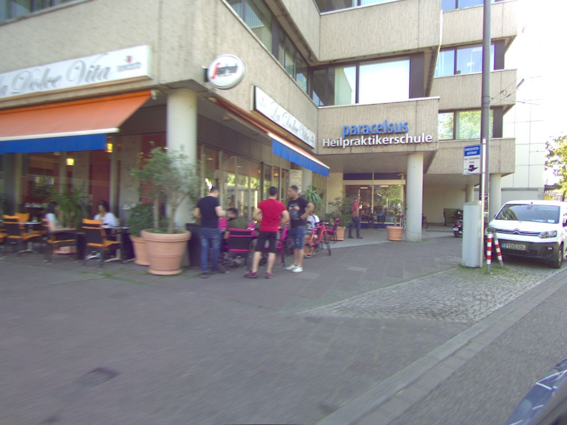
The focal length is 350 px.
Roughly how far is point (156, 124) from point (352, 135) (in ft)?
29.4

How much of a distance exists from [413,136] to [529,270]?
6700 millimetres

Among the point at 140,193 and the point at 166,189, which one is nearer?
the point at 166,189

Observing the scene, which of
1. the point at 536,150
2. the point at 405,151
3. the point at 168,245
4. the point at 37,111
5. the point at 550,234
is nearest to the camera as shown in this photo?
the point at 168,245

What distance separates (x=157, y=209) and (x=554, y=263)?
34.0 ft

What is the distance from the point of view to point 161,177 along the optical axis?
635cm

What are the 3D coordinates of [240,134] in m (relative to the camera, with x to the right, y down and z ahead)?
(-1.39, -2.40, 11.13)

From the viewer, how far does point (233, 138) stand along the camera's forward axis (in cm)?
1067

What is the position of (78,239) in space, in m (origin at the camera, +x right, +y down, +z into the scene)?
(-4.36, 0.54, 7.24)

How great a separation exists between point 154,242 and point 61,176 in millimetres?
4927

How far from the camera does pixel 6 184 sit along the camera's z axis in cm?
1031

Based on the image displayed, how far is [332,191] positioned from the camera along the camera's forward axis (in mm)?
23079

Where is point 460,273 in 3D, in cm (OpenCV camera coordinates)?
(401, 132, 825)

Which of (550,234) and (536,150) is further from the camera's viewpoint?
(536,150)

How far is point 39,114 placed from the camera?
25.6ft

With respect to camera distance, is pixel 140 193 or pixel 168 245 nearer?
pixel 168 245

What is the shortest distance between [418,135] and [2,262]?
1365 centimetres

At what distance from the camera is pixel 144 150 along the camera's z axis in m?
10.4

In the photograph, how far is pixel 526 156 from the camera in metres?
33.6

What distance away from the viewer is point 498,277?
26.0 ft

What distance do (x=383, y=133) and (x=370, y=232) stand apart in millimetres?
4992

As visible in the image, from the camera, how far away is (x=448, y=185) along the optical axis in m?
36.1

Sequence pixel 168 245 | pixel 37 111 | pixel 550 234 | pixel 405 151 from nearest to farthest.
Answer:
pixel 168 245, pixel 37 111, pixel 550 234, pixel 405 151
